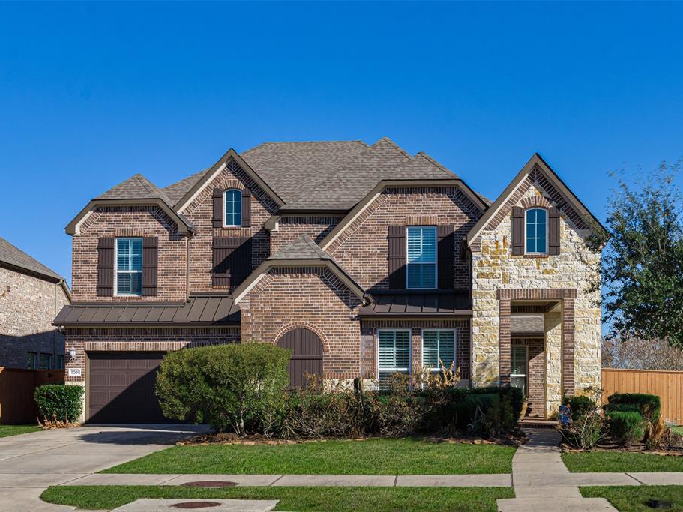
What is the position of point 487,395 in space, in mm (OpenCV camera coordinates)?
(3473, 3314, 19389)

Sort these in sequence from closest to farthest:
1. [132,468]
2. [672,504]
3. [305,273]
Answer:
[672,504]
[132,468]
[305,273]

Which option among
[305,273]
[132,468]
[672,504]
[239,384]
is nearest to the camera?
[672,504]

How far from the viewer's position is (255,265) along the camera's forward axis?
27.2m

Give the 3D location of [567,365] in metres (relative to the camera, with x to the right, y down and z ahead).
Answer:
(6.17, 2.99, 22.34)

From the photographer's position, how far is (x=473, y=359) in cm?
2275

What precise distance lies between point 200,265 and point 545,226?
37.6 ft

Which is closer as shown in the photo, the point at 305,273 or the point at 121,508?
the point at 121,508

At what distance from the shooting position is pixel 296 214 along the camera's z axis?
26781 millimetres

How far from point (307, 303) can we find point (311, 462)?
7.39 meters

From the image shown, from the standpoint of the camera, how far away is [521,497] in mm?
12308

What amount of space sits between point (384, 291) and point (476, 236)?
3.77 metres

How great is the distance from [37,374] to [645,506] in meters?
21.7

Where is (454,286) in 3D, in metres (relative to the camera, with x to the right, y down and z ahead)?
(3.46, 0.94, 24.97)

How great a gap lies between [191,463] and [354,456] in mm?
3253

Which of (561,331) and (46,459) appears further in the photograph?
(561,331)

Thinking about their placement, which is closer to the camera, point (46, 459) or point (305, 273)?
point (46, 459)

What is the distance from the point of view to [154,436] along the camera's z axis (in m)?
21.3

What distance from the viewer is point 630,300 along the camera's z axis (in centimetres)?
1736

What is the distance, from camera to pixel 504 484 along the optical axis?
1344 centimetres

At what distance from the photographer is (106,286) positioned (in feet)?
85.6

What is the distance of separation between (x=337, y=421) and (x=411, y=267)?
7193mm

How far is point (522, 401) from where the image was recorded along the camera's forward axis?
70.0ft
